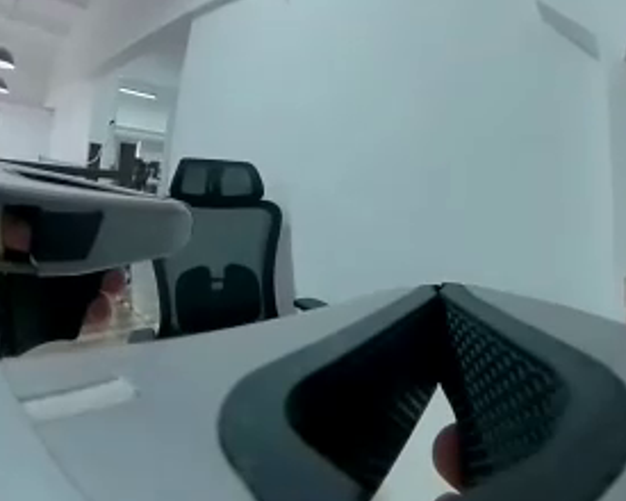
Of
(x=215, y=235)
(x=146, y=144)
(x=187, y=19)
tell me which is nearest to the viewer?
(x=215, y=235)

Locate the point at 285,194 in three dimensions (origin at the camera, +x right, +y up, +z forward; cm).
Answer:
(-12.0, 23.1, 152.7)

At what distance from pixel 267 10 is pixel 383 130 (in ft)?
3.371

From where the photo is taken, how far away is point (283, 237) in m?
1.568

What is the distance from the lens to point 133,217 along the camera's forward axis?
162 mm

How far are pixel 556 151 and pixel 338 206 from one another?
2.652ft

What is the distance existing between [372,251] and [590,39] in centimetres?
97.6

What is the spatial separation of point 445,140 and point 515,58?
346 millimetres

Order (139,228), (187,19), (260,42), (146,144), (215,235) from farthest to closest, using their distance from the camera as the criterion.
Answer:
(146,144)
(187,19)
(260,42)
(215,235)
(139,228)

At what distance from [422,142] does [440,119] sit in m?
0.098

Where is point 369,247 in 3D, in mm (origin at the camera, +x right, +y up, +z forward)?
(196, 8, 1247)

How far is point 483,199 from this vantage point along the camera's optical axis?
92.3 centimetres

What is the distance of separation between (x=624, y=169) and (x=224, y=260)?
1.349 meters

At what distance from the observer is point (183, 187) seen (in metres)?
1.323

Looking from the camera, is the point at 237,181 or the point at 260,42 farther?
the point at 260,42

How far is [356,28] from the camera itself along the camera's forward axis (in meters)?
1.159

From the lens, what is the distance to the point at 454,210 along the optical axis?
996 millimetres

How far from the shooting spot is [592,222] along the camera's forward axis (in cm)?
71.3

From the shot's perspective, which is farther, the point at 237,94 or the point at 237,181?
the point at 237,94

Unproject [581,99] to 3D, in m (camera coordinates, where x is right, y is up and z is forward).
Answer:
(0.707, 0.367, 0.664)

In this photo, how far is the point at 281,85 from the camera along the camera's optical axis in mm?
1487

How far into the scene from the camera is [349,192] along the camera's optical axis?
1280 mm
